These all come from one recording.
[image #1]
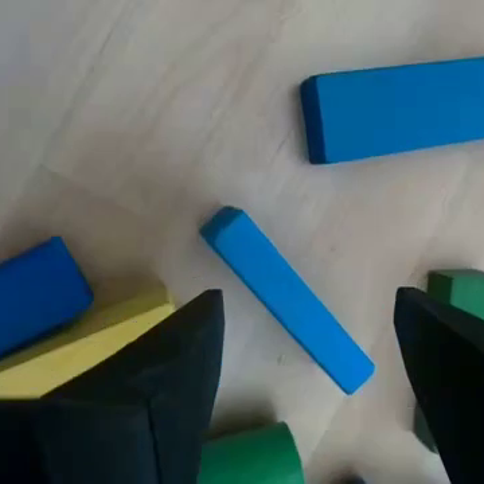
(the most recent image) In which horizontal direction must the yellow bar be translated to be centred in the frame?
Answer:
Right.
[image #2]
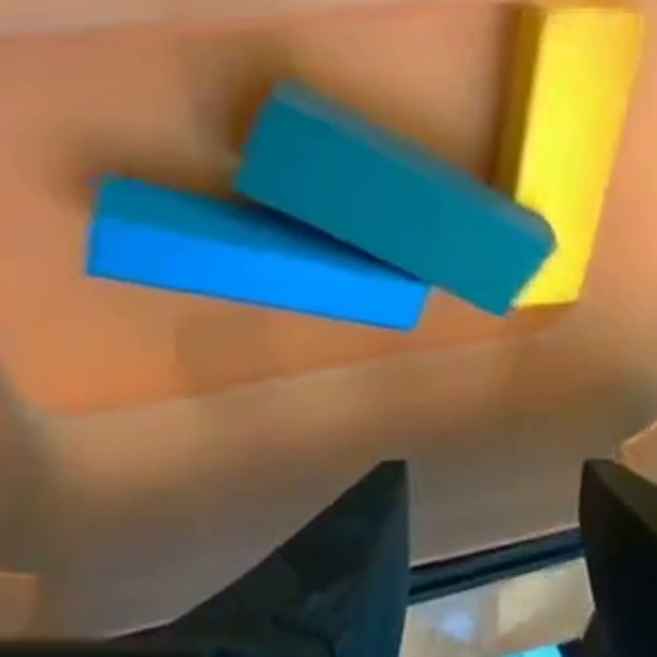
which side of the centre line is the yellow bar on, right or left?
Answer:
Right.
